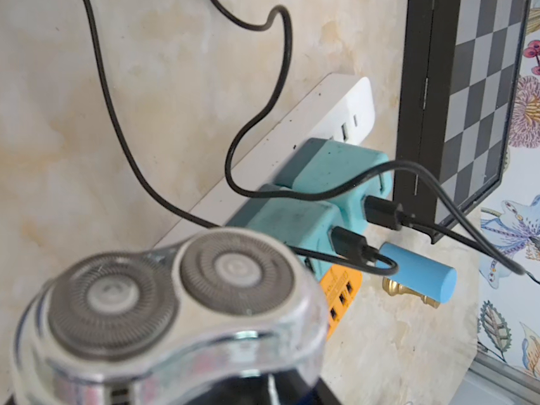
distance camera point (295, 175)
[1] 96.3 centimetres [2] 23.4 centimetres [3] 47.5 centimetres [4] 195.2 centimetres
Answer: [2] 23.4 centimetres
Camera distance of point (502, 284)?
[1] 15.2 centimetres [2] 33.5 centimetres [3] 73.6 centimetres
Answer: [3] 73.6 centimetres
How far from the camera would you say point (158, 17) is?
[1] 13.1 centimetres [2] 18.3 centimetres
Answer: [2] 18.3 centimetres
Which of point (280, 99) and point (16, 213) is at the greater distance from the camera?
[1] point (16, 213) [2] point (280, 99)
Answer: [2] point (280, 99)
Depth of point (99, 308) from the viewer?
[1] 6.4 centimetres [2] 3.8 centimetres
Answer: [1] 6.4 centimetres
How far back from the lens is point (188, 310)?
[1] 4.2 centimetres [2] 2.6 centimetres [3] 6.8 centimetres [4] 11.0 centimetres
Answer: [3] 6.8 centimetres
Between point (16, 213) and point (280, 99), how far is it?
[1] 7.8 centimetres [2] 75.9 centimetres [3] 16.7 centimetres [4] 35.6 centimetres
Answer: [3] 16.7 centimetres
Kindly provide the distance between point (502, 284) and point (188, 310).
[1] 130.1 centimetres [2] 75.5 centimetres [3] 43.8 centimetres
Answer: [2] 75.5 centimetres
